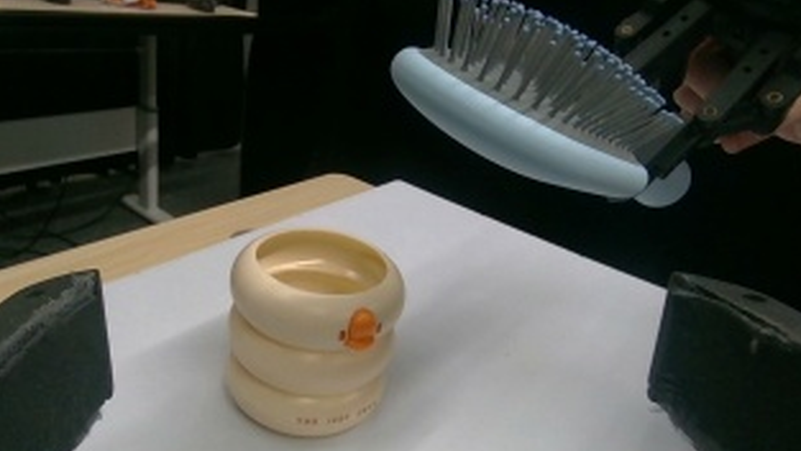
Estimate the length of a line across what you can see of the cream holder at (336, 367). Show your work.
Real size ≈ 12.4 cm
Edge pixels: (310, 435), (320, 233)
Size in pixels = √((320 - 310)² + (435 - 233)²) = 202 px
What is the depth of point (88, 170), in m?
2.180
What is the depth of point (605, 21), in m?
1.194
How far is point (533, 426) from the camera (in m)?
0.374
